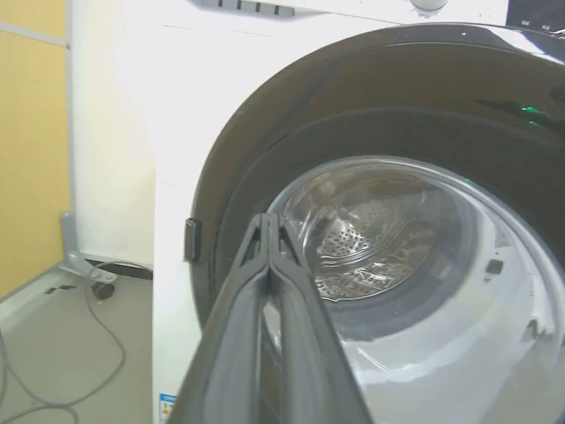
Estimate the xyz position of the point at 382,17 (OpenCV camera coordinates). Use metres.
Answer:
(0.115, -0.225, 0.321)

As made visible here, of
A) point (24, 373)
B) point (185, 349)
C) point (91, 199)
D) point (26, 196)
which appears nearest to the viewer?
point (185, 349)

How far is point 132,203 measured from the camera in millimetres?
979

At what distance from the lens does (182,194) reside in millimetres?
388

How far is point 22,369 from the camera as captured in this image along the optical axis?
676mm

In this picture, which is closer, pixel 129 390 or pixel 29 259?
pixel 129 390

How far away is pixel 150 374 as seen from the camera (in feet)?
2.38

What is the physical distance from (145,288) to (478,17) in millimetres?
1149

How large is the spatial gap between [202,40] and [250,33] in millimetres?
58

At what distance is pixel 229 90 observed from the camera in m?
0.34

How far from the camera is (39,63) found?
716mm

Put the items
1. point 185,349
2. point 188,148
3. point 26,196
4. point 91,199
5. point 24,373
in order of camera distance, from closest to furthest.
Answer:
point 188,148, point 185,349, point 24,373, point 26,196, point 91,199

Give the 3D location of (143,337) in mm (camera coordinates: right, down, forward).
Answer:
(-406, 368, 833)

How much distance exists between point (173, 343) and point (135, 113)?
0.71 meters

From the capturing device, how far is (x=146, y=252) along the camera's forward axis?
104.4cm

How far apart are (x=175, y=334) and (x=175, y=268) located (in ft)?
0.41

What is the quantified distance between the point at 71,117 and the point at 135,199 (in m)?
0.32

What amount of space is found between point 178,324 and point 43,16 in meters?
0.88

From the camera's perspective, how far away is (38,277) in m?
0.89

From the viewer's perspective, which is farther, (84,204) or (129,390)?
(84,204)

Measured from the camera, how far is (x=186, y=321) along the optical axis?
1.517 ft

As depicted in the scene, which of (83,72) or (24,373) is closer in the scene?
(24,373)

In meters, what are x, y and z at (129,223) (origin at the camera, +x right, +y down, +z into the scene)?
(-0.547, 0.041, 1.007)
